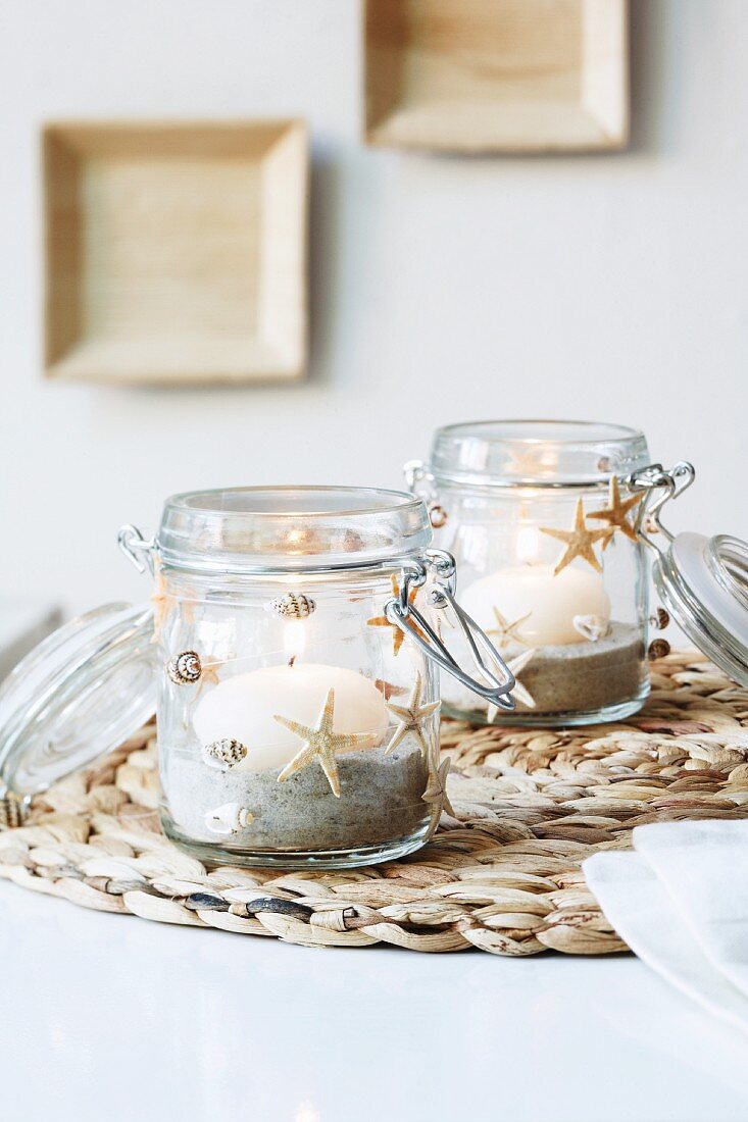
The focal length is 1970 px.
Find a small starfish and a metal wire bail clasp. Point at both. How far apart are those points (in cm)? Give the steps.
Small starfish: pixel (320, 744), depth: about 58.5 cm
Metal wire bail clasp: pixel (467, 627), depth: about 62.4 cm
Offset across the image: about 5.7 cm
Depth offset = 62.4 - 58.5 = 3.9 cm
Total distance = sqrt(offset across the image^2 + depth offset^2) = sqrt(5.7^2 + 3.9^2) = 6.9 cm
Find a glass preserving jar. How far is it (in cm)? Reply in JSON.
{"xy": [299, 673], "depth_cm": 60.1}
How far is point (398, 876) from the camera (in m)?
0.603
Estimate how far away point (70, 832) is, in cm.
66.3
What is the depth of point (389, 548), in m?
0.609
